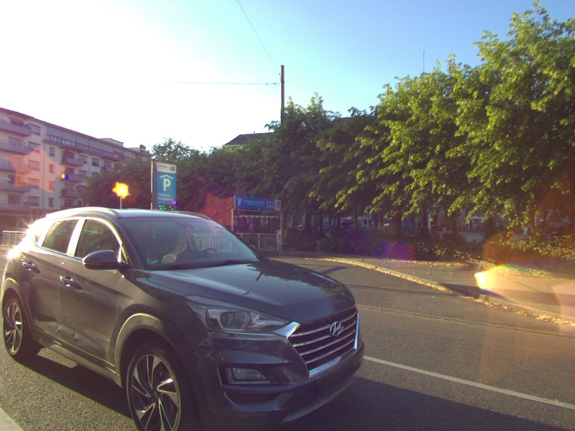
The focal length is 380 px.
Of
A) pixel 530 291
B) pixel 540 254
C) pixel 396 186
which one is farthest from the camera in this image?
pixel 396 186

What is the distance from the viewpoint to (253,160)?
24.5 metres

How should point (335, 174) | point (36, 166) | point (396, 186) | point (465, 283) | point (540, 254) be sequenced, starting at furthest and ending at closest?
point (36, 166) → point (335, 174) → point (396, 186) → point (540, 254) → point (465, 283)

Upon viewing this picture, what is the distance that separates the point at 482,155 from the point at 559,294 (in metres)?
5.92

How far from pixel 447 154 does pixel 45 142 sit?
6427 centimetres

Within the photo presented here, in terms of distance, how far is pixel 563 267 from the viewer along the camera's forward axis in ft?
39.8

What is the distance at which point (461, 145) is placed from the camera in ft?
50.2

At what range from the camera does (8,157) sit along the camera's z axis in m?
52.6

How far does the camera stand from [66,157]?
62.6 metres

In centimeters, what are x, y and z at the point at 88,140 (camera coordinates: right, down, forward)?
(-3785, -1384, 6859)

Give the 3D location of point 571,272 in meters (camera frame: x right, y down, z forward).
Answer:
(8.50, 1.68, 12.10)

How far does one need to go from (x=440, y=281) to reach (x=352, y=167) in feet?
29.3

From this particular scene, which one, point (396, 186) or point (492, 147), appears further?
point (396, 186)

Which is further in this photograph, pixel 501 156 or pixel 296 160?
pixel 296 160

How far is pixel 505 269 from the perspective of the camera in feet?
42.5

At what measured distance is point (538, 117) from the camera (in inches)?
452

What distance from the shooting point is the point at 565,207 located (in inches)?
495

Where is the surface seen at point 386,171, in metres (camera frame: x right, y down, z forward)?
(4.03, -1.78, 15.94)

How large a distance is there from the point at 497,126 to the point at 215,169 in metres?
20.2

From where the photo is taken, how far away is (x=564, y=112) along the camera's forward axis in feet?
38.3

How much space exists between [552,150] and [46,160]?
67951 millimetres

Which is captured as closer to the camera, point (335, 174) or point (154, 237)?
point (154, 237)

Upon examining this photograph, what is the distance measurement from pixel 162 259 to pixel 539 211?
12.1 metres
